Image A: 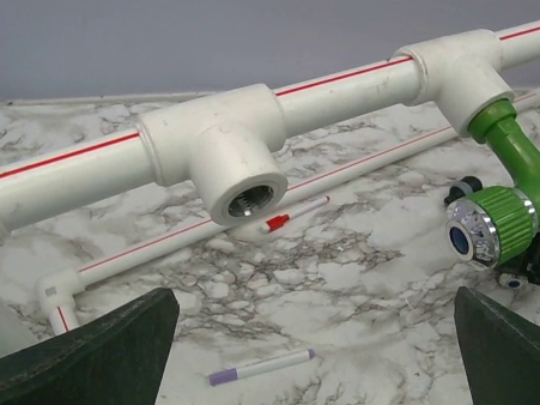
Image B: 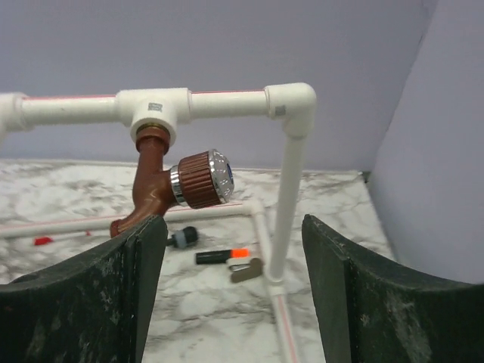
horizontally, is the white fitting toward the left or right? Left.
